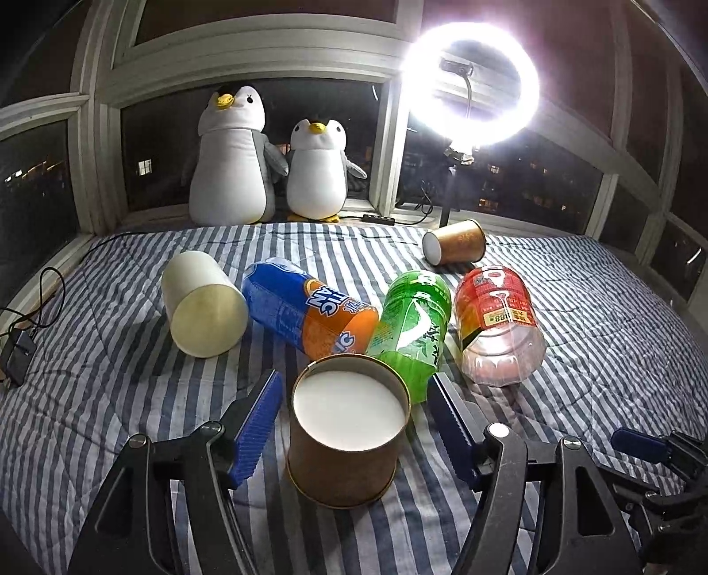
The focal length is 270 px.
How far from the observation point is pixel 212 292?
19.4 cm

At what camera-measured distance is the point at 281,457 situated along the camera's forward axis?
0.516 ft

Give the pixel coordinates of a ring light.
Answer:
(471, 84)

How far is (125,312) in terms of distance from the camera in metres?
0.241

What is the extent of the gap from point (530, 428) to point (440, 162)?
527 mm

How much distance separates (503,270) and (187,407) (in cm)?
30.6

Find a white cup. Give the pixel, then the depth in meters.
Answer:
(201, 303), 0.191 meters

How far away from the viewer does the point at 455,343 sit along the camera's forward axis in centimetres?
26.5

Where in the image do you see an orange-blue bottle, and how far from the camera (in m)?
(305,309), 0.203 m

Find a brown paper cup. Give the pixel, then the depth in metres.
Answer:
(345,427), 0.103 metres

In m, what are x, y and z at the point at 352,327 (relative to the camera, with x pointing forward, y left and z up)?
(0.189, 0.002, -0.018)

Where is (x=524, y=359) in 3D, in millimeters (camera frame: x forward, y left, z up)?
(210, -154, -52)

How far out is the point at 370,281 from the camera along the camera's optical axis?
1.128 feet

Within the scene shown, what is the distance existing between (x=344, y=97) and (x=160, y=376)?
1.918 ft

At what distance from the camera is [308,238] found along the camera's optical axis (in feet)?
1.391

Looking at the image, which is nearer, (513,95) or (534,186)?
(513,95)

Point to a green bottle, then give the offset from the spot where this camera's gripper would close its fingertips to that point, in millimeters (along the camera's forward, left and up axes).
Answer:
[411,327], offset (64, -41, 16)

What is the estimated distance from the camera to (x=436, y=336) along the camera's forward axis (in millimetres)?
194

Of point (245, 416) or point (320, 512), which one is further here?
point (320, 512)

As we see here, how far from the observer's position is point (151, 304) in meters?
0.261

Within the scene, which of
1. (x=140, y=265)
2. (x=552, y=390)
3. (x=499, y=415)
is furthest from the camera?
(x=140, y=265)

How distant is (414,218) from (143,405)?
1.965 feet

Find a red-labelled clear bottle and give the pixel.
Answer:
(498, 323)
